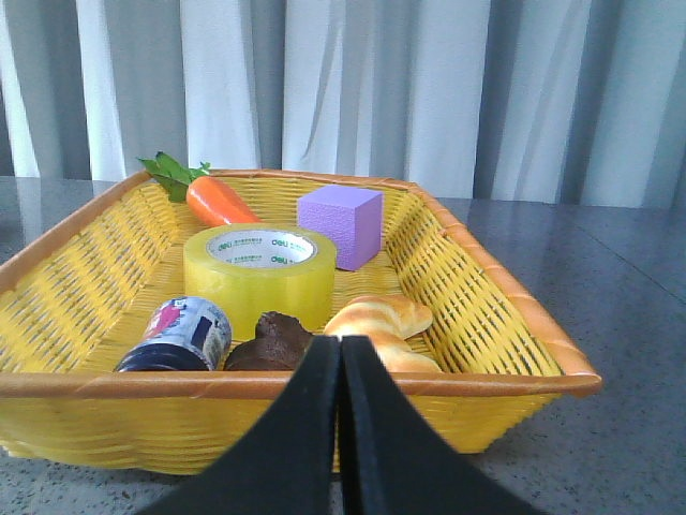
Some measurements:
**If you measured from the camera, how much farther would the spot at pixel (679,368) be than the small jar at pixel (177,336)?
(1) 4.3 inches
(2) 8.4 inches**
1

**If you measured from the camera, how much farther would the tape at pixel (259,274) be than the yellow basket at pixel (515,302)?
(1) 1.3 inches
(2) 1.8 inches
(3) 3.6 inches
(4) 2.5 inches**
2

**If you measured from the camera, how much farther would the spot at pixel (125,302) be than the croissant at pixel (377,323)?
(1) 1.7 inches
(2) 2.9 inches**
2

